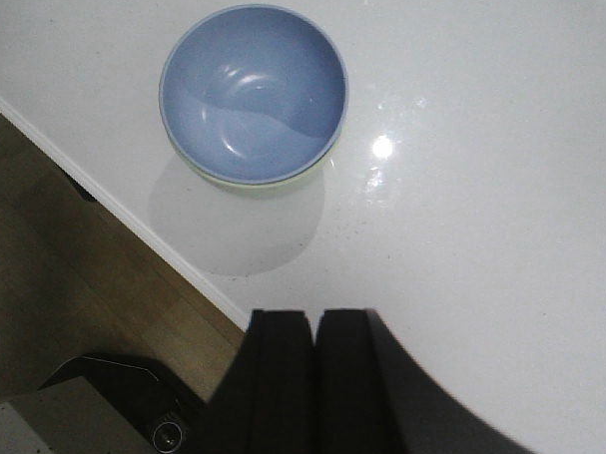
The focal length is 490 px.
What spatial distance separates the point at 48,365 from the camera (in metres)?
1.042

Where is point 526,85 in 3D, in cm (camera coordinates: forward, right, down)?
(44.9, 20.5, -13.0)

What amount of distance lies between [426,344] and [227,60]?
265 millimetres

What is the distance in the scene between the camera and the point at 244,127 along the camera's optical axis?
40.1 centimetres

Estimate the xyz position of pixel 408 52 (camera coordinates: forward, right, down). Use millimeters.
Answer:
(462, 100, -165)

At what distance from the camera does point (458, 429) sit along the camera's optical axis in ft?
0.251

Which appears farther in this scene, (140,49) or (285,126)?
(140,49)

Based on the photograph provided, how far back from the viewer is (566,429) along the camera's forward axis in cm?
33.9

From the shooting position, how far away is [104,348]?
3.467 feet

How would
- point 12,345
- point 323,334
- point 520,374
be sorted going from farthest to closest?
point 12,345 > point 520,374 > point 323,334

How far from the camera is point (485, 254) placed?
0.385 meters

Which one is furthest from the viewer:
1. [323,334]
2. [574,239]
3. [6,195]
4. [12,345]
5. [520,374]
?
[6,195]

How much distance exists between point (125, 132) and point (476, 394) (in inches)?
13.58

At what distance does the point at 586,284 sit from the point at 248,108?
11.74 inches

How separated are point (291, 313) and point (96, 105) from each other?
0.387 m

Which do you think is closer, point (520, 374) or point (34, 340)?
point (520, 374)

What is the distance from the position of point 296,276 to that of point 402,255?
0.085m

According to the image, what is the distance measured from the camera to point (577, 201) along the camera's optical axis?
40.5cm

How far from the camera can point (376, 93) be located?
44.3 centimetres

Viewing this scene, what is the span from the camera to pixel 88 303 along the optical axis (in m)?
1.092

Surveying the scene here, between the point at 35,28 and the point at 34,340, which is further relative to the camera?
the point at 34,340

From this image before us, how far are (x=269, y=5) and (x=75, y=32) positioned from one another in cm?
21.5

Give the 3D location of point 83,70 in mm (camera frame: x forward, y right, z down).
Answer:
(444, -198, -141)
